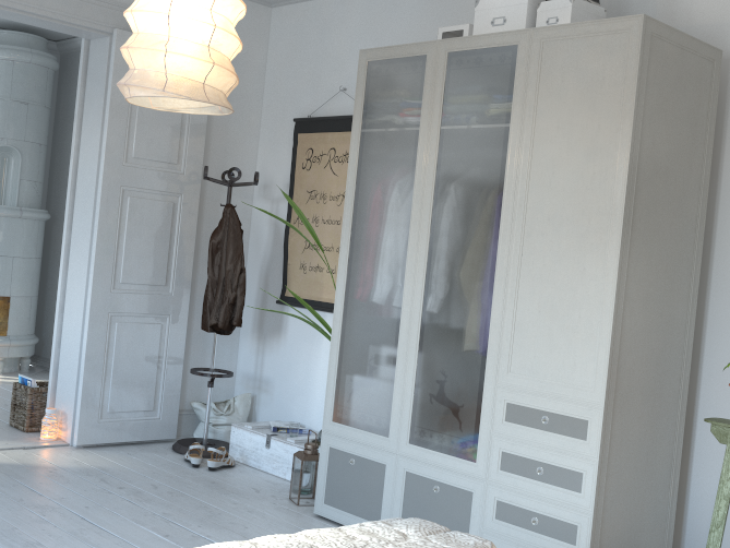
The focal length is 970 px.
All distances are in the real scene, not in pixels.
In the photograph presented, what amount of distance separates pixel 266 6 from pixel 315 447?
2932mm

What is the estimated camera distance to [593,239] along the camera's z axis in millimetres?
3567

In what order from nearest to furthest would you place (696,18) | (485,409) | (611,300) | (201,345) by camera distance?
(611,300) → (485,409) → (696,18) → (201,345)

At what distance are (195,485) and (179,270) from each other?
4.63ft

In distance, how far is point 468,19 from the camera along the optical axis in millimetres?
4994

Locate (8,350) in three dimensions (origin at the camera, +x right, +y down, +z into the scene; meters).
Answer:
(-2.83, 0.61, 7.55)

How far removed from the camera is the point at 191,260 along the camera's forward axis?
5758 mm

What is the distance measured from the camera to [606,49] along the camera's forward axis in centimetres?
357

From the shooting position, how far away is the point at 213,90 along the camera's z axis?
8.49ft

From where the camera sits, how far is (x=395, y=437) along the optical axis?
418cm

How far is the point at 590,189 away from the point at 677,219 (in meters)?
0.42

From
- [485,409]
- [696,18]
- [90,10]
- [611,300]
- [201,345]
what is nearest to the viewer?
[611,300]

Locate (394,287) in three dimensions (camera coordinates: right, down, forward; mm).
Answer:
(201, 93, 6691)

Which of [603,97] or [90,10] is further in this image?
[90,10]

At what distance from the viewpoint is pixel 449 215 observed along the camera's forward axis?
6.41m

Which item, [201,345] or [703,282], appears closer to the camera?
[703,282]

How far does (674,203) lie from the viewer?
3745 millimetres

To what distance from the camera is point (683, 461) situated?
4067 mm

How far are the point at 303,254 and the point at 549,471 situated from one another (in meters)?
2.49

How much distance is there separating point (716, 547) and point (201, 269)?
3510mm

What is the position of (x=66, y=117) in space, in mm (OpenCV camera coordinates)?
(-2579, -1351, 8202)

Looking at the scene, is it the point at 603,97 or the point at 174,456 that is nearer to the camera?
the point at 603,97

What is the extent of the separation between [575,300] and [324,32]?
9.34 ft
